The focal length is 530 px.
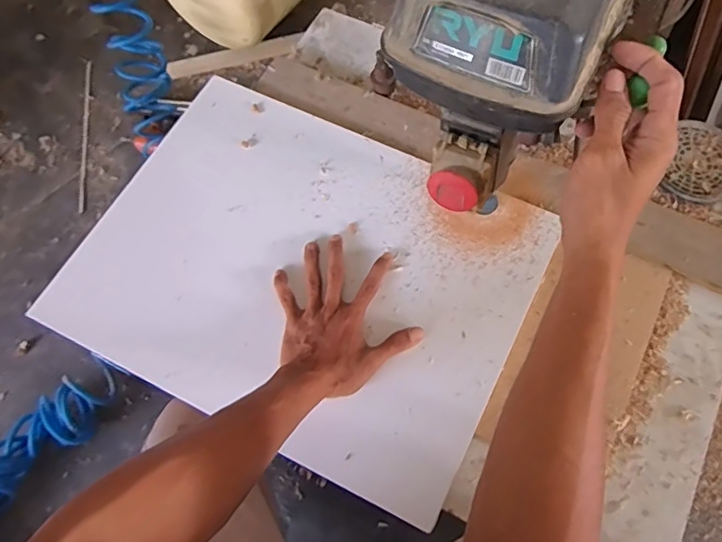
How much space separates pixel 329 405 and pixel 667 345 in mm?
388

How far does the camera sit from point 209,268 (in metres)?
0.68

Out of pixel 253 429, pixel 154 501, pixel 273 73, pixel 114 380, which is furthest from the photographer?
pixel 114 380

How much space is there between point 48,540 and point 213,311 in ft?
1.08

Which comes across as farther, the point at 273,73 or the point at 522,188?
the point at 273,73

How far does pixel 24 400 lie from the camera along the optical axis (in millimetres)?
932

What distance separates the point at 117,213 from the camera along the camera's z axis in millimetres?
721

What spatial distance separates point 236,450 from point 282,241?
29.3 centimetres

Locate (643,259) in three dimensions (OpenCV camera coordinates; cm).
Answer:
(34.3, -1.3, 60.7)

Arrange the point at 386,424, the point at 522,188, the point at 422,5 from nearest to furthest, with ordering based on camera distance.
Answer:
the point at 422,5 < the point at 386,424 < the point at 522,188

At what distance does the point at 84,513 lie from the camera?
0.36 m

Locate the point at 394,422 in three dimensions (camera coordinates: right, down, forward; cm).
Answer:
(3.8, 16.3, 57.7)

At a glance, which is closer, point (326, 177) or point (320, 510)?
point (326, 177)

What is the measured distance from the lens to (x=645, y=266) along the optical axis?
23.80 inches

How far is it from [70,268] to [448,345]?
1.532 ft

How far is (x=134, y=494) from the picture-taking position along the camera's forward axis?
15.10 inches

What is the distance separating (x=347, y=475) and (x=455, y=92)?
40.0 cm

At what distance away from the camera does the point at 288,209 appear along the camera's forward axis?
0.69 meters

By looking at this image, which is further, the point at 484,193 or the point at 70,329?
the point at 70,329

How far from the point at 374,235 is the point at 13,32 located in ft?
3.21

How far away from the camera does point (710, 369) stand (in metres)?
0.56

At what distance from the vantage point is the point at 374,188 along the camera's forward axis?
683 mm

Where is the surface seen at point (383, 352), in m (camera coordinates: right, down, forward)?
(0.026, 0.088, 0.585)
